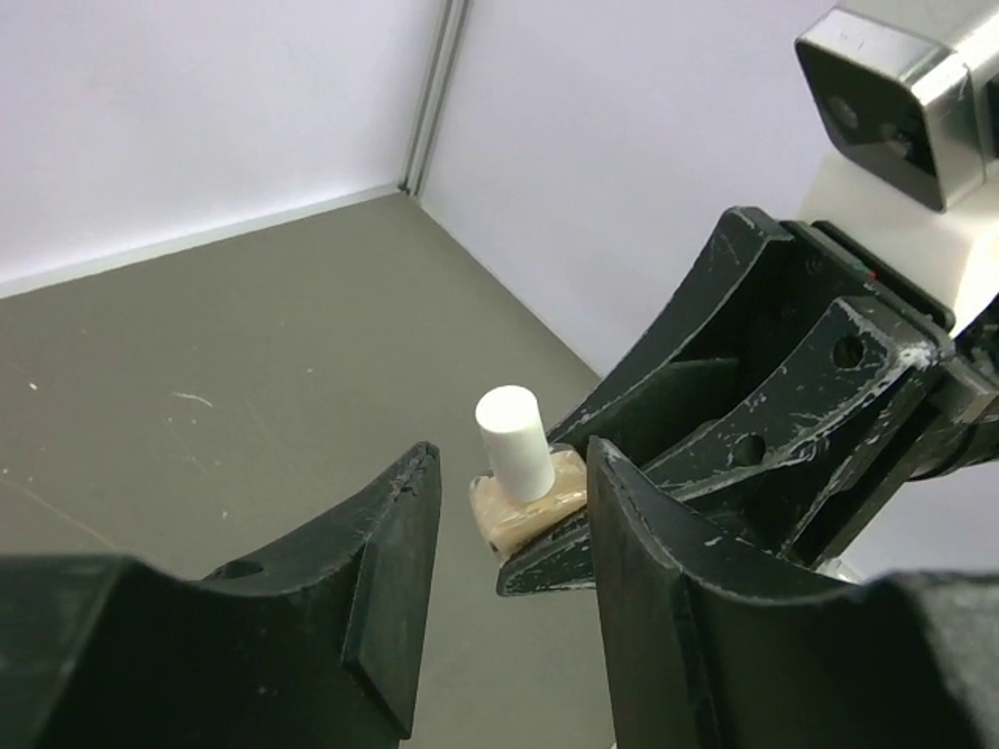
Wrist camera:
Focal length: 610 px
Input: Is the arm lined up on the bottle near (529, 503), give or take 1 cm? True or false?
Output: False.
